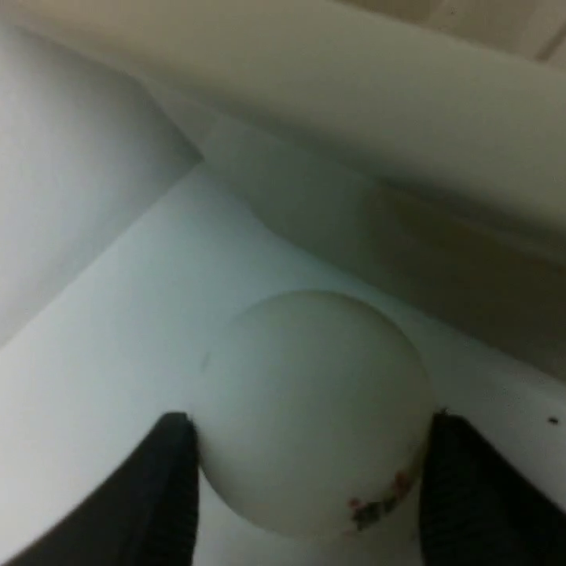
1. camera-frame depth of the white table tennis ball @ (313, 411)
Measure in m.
Its depth is about 0.107 meters.
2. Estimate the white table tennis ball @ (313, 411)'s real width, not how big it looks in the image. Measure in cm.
It's about 3.6 centimeters across.
